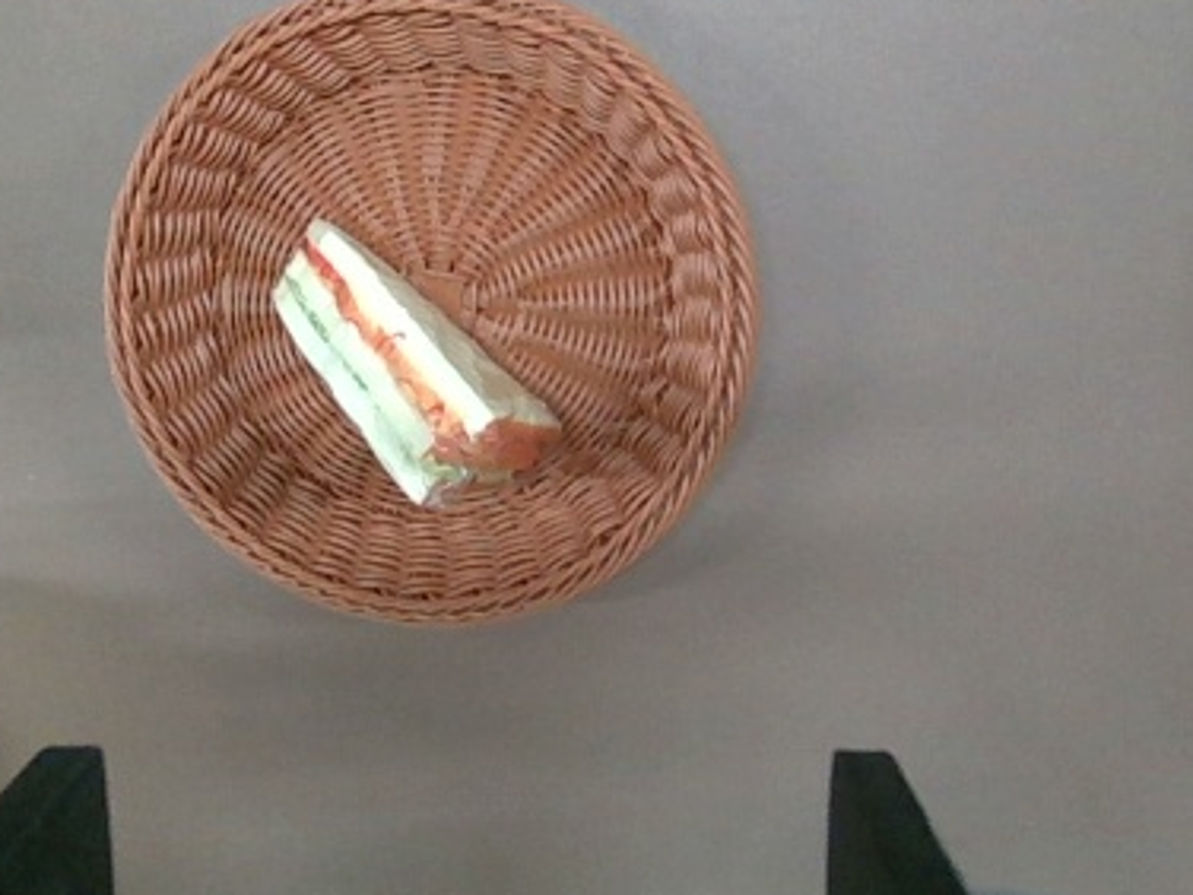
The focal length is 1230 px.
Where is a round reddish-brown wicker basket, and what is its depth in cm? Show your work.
Pixel: (626, 106)
Endpoints: (198, 68), (662, 532)
Span in pixels = sqrt((662 - 198)**2 + (532 - 68)**2) = 656 px
Real span ~ 29.2 cm
Distance from the camera = focal length * real span / span in pixels = 1230 * 29.2 / 656 = 54.8 cm
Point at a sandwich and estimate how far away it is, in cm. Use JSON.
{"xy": [410, 366], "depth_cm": 51.0}
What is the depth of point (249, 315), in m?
0.596
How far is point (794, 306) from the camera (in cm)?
60.2
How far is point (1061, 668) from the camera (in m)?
0.634
